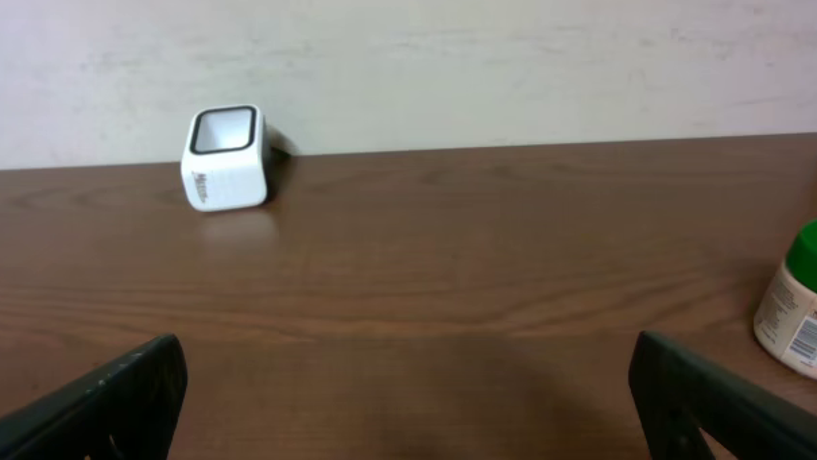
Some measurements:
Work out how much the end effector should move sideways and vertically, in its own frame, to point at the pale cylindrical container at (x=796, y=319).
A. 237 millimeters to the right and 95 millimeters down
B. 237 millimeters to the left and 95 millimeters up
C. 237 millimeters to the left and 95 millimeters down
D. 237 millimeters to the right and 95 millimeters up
A
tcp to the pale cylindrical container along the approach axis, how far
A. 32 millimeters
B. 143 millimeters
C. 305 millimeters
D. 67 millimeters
B
